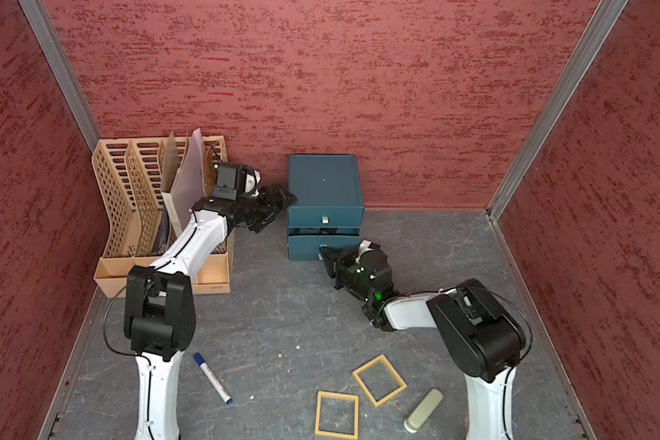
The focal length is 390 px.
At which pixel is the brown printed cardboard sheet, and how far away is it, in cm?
(172, 155), 98.6 cm
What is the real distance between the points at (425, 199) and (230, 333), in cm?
74.8
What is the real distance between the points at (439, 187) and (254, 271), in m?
0.633
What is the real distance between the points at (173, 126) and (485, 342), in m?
0.899
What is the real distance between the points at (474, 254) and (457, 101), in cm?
43.3
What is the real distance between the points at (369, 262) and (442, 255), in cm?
42.9
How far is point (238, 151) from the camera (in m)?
1.097
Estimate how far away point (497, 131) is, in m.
1.053
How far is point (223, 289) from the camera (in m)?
1.017
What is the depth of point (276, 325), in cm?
97.8
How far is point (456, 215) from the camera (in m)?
1.229
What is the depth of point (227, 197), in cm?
78.7
